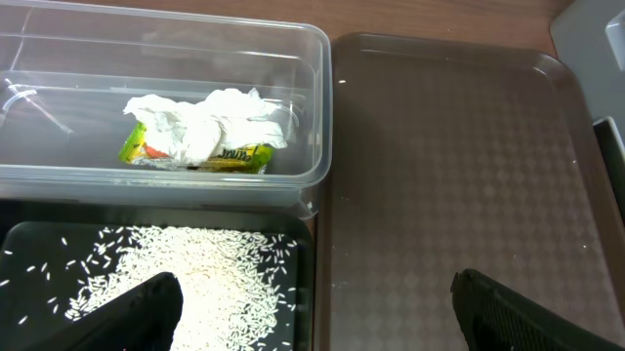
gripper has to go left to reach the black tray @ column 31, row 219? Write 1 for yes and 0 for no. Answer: 1
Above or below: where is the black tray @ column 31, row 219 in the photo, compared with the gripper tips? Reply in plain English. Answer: The black tray @ column 31, row 219 appears above the gripper tips in the photo.
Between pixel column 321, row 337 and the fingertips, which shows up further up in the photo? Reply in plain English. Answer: In the photo, the fingertips appear further up.
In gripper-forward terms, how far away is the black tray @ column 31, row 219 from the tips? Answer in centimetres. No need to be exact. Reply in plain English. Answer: Depth-wise, along the approach, the black tray @ column 31, row 219 lies in front of the fingers by 15 centimetres.
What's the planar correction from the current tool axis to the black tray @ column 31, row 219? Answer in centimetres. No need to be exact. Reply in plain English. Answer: To line the gripper up with the black tray @ column 31, row 219 in its own frame, it should move 24 centimetres to the left and 8 centimetres down.
